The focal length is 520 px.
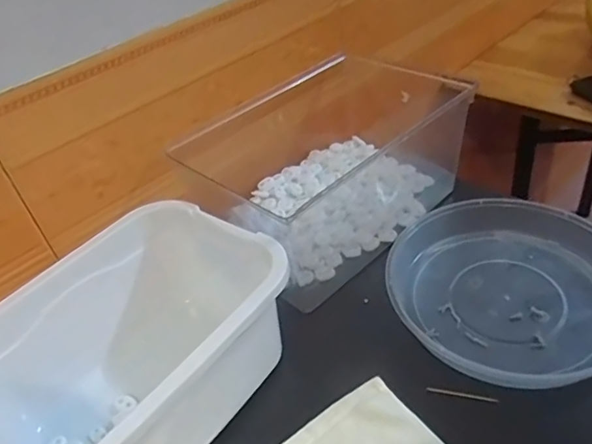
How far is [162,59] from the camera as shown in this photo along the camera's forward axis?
539mm

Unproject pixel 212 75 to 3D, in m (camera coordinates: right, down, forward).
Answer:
(-0.094, -0.165, 0.593)

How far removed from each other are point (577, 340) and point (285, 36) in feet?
1.562

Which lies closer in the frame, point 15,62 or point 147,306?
point 147,306

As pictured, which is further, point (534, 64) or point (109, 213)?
point (534, 64)

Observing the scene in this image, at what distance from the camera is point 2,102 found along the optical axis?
0.458m

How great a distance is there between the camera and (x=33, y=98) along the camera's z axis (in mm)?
474

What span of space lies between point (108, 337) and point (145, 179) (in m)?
0.174

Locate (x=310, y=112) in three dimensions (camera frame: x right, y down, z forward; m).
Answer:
(0.020, -0.151, 0.723)

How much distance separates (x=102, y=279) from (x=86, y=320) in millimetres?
41

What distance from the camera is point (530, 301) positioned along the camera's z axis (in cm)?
51.3

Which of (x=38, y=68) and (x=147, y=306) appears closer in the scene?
(x=147, y=306)

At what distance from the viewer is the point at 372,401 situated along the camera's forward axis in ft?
1.486

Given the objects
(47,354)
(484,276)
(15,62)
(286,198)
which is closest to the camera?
(47,354)

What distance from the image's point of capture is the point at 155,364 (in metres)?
0.564

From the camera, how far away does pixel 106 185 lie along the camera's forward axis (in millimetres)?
552

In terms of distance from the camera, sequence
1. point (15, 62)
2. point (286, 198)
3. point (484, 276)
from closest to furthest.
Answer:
point (484, 276)
point (286, 198)
point (15, 62)

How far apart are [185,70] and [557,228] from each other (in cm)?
43.8

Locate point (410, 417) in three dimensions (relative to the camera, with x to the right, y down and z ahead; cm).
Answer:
(9.6, 16.4, 43.4)

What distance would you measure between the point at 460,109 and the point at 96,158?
1.347 ft

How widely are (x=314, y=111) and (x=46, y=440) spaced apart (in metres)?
0.501

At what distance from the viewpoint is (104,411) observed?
492mm

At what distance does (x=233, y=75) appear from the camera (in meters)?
0.625
